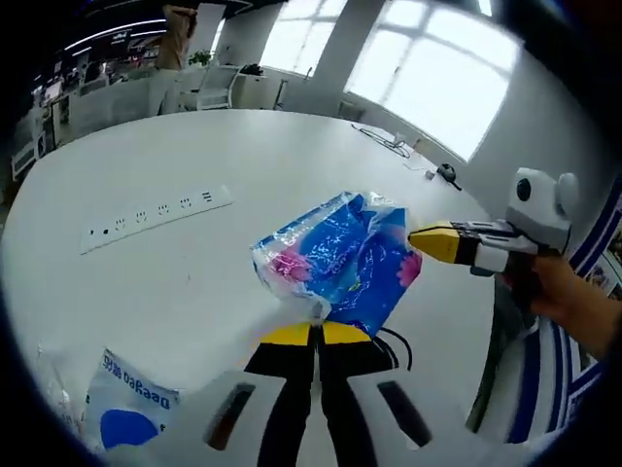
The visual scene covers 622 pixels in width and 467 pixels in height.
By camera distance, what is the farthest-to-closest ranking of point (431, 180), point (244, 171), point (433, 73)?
point (433, 73) > point (431, 180) > point (244, 171)

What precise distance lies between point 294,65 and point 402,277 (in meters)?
3.78

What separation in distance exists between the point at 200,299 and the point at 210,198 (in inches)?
7.31

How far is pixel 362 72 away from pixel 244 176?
2.58 metres

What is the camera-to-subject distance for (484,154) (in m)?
1.40

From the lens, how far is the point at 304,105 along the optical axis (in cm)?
269.3

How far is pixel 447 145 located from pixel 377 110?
0.91 metres

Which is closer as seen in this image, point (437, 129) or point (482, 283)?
point (482, 283)

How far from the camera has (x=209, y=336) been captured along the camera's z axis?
178mm

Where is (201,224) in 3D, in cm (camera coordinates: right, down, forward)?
(-17.6, -1.1, 27.7)

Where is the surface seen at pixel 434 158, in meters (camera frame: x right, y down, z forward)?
(1.246, -0.774, 1.801)

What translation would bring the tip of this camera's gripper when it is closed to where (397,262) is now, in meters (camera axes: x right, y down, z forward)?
(0.066, -0.026, 0.029)

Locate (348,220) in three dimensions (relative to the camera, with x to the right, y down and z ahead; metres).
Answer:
(0.026, -0.009, 0.167)

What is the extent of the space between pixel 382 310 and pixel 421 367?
201mm

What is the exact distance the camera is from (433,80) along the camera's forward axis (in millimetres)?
1461

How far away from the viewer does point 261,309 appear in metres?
0.22

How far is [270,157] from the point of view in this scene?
49.7 centimetres

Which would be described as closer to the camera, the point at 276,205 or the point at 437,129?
the point at 276,205

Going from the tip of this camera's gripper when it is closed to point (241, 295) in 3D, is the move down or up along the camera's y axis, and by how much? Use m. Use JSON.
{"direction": "down", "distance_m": 0.027}

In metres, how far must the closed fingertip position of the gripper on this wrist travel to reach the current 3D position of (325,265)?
0.03

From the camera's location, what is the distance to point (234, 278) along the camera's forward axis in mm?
240

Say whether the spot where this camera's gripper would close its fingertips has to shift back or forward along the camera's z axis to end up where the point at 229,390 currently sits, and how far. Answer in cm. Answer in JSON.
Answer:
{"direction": "back", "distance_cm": 7.6}

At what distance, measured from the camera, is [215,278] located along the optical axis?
229 millimetres

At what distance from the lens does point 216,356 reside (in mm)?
165

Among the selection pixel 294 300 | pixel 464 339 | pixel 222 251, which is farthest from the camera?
pixel 464 339

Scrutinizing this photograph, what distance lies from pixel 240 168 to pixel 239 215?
0.503 feet

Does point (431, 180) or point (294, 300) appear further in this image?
point (431, 180)
